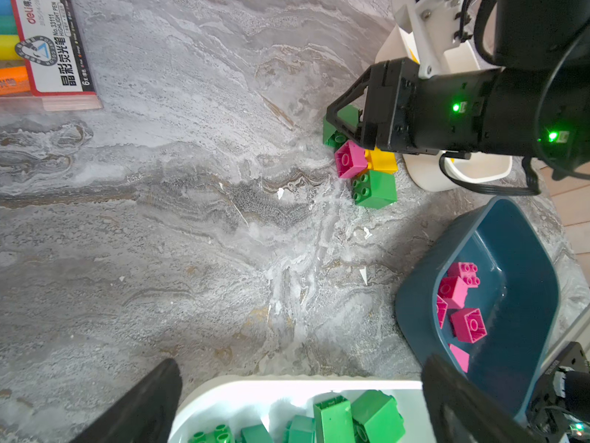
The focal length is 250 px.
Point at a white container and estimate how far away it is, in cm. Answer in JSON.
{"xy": [242, 402], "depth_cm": 20.9}
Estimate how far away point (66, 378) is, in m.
0.17
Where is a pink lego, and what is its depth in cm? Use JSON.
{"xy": [468, 323], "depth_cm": 31.2}
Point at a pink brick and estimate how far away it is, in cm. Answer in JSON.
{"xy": [453, 288], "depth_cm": 29.9}
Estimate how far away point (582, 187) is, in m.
0.55
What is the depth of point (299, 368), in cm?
23.8
